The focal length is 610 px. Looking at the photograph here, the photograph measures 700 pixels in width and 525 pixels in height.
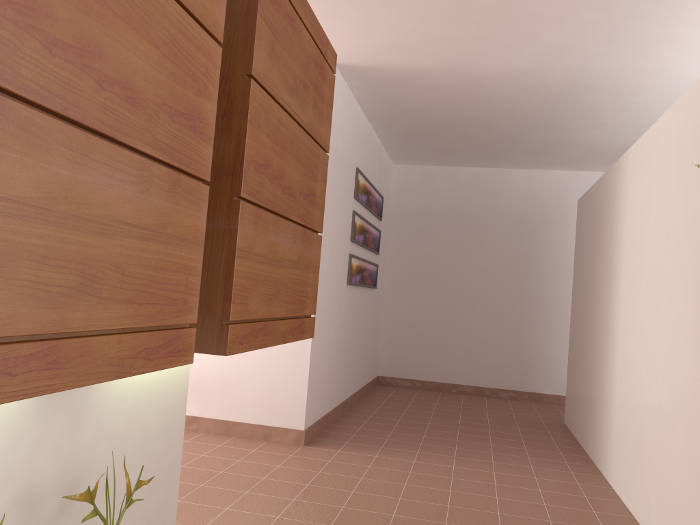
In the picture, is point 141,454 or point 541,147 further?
point 541,147

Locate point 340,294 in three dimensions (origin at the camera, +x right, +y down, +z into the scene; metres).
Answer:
(-0.07, 0.25, 4.65)

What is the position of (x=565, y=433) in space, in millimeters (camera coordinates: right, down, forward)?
(1748, 1388, 4915)

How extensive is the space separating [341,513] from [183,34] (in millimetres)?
2203

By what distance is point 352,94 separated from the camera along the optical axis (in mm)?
4578

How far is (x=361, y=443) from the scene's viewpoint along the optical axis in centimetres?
406

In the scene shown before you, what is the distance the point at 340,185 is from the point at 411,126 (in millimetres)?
1301

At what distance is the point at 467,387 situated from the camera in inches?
259

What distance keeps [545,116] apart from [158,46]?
4107 mm

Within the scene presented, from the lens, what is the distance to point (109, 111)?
3.45ft

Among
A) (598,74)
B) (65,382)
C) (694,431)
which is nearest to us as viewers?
(65,382)

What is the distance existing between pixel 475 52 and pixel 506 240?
3278 millimetres

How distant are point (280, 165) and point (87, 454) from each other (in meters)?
1.02

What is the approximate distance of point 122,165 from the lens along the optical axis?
110 cm

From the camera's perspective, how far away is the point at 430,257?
6.77 m

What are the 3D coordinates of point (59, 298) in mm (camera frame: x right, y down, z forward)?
(-460, 57, 960)

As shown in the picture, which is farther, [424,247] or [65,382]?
[424,247]

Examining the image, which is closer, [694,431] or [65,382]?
[65,382]

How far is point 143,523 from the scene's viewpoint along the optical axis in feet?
6.52

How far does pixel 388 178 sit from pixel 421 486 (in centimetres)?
397

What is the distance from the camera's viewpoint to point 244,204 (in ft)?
5.51

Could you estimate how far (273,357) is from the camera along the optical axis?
3948mm

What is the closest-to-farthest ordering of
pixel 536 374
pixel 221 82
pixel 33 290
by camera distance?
pixel 33 290 → pixel 221 82 → pixel 536 374
